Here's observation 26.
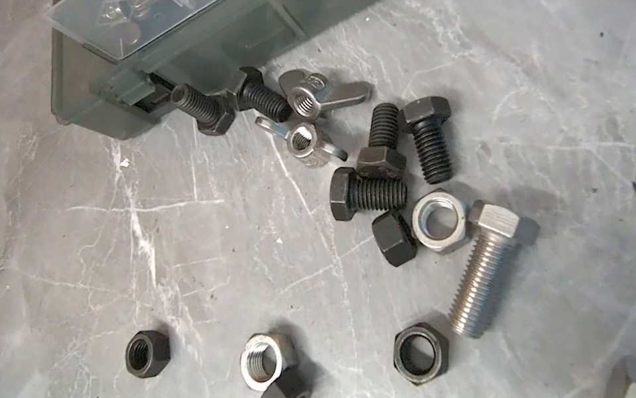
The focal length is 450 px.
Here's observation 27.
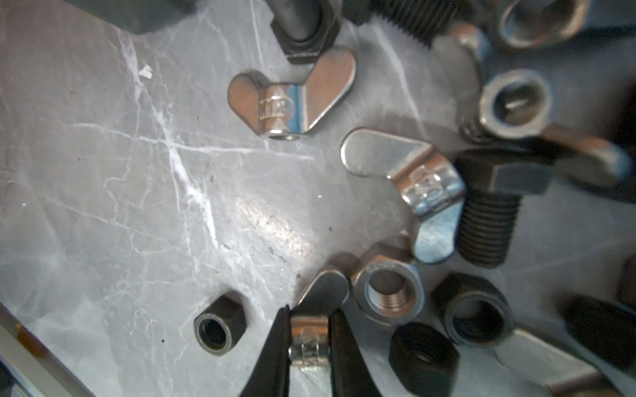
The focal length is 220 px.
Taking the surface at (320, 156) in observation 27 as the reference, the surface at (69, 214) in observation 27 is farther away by 42mm.
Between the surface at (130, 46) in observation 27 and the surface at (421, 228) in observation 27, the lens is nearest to the surface at (421, 228) in observation 27.
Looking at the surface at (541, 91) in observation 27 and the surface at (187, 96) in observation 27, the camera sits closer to the surface at (541, 91) in observation 27.
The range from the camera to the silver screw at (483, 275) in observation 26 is 170mm.
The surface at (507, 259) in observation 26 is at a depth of 171mm.
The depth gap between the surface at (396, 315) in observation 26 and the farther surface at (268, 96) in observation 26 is 45mm.
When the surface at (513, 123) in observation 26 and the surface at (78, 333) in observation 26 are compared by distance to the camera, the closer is the surface at (513, 123) in observation 26.
